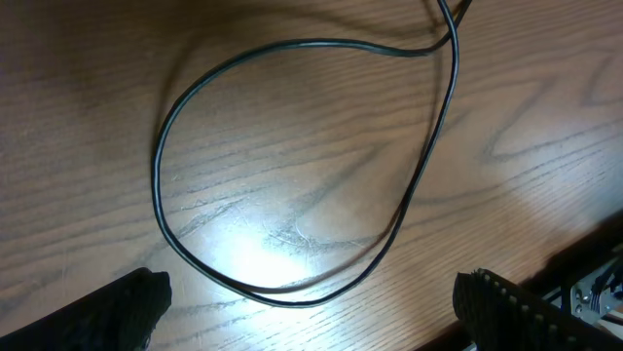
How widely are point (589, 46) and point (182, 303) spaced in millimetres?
424

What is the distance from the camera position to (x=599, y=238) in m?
0.372

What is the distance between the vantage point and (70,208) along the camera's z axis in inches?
6.89

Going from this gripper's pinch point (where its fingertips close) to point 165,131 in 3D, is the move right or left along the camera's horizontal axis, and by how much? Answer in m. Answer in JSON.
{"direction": "left", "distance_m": 0.082}

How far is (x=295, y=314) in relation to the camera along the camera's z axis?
24.0 cm

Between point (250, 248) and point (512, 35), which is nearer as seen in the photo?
point (250, 248)

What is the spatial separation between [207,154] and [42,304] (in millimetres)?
125

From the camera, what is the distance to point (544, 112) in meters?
0.299

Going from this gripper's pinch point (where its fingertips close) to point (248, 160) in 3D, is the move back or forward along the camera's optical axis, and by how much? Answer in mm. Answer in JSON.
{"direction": "forward", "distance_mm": 111}

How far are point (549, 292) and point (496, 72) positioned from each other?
236 mm

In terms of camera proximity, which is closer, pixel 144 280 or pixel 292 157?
pixel 144 280

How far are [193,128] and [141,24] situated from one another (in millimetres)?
61

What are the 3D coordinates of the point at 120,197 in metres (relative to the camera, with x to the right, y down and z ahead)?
(-0.113, 0.012, 0.183)

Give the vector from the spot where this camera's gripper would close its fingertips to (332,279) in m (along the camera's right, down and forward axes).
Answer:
(0.016, 0.047, 0.151)

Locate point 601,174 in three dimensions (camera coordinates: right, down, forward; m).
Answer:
(0.321, -0.002, 0.350)

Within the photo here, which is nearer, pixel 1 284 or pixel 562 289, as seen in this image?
pixel 1 284

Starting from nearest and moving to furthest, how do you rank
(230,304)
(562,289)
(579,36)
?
(230,304) < (579,36) < (562,289)

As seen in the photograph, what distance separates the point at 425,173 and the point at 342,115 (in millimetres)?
90

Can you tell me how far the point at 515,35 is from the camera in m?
0.269

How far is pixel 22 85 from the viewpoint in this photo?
0.519 feet

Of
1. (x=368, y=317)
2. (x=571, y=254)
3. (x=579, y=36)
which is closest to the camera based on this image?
(x=368, y=317)

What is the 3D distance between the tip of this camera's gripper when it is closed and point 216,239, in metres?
0.129

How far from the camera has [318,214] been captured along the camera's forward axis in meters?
0.232

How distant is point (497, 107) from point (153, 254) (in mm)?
295

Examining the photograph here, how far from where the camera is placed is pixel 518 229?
1.036 feet

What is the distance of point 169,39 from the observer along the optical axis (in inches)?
7.00

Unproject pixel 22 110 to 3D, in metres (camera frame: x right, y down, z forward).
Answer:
(-0.149, -0.033, 0.160)
